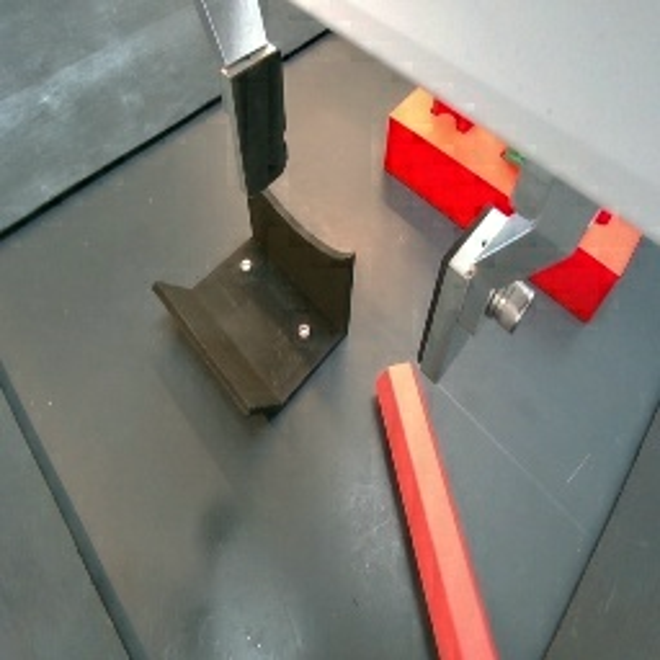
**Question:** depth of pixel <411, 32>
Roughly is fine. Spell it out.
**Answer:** Seven centimetres

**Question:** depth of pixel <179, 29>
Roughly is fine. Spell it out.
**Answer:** Forty-six centimetres

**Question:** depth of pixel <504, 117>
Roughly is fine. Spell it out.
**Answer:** Seven centimetres

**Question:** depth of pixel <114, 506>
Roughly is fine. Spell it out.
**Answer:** Twenty-eight centimetres

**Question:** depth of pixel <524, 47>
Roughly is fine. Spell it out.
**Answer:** Six centimetres

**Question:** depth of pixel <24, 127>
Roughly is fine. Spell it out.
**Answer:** Thirty-nine centimetres

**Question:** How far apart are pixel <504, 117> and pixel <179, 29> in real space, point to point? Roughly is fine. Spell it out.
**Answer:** Fifty centimetres

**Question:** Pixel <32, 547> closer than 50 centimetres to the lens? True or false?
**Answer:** True

